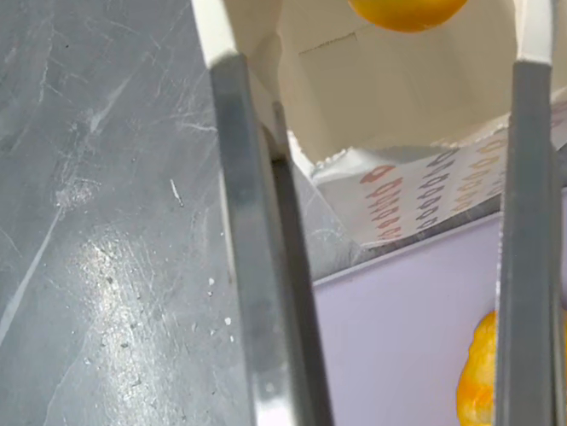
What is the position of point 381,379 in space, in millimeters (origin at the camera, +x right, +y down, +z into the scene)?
(69, 104, 383)

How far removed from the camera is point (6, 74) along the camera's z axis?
45.6cm

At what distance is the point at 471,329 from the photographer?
0.376 metres

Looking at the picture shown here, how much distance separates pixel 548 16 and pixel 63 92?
40.3cm

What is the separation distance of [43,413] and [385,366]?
22.4 centimetres

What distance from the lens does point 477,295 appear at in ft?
1.240

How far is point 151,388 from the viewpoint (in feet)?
1.353

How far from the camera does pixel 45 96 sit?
45.0 cm

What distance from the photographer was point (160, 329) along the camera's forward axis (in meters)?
0.416

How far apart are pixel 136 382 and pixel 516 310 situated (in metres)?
0.370

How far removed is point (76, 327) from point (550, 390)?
0.393 m

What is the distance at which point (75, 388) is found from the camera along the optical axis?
0.421m

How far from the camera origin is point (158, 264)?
0.422 meters

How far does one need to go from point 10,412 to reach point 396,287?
262 mm

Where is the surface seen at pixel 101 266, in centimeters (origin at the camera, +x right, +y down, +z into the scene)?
(-11.5, 3.3, 42.8)

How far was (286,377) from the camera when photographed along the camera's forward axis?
0.078 metres

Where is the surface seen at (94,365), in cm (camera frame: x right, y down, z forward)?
(-11.7, 9.3, 42.1)

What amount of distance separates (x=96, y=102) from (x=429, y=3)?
1.134ft
